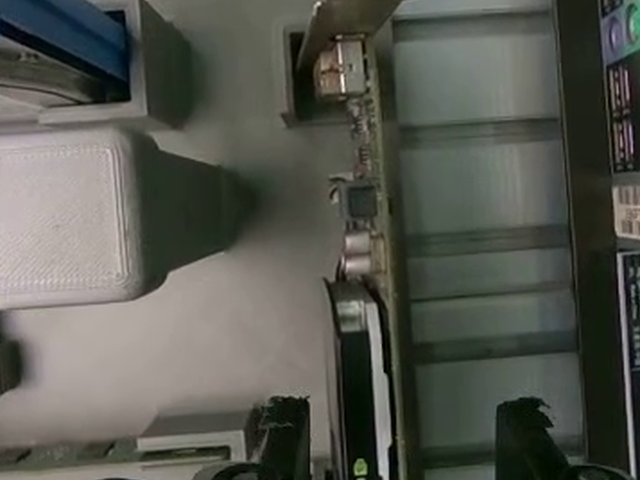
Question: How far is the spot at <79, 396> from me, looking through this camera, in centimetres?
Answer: 26.1 centimetres.

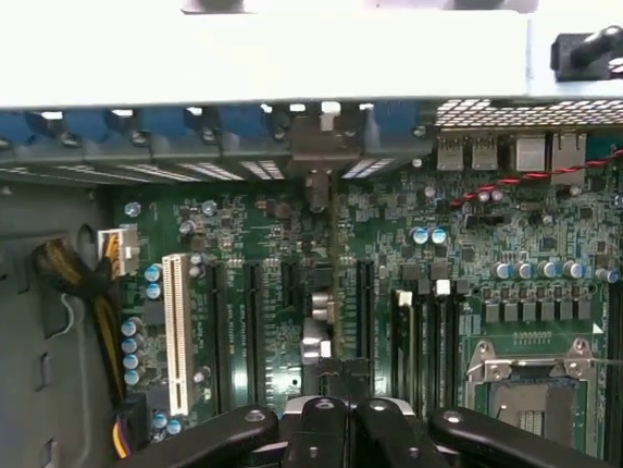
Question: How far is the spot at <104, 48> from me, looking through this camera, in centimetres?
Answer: 8.3 centimetres.

